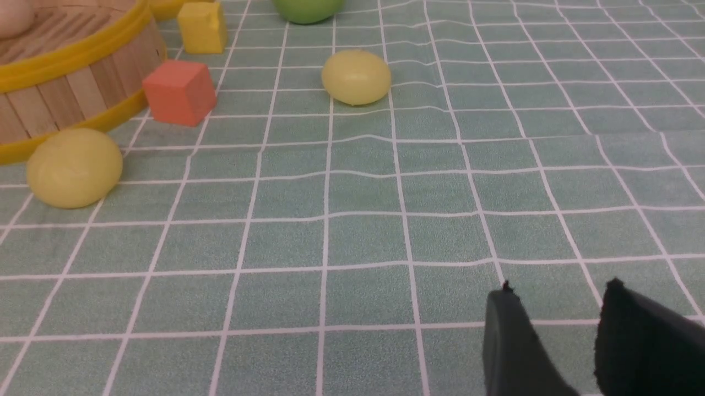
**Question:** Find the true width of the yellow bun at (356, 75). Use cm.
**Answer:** I'd say 5.6cm.

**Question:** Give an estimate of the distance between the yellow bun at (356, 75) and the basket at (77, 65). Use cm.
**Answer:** Looks like 20.7cm.

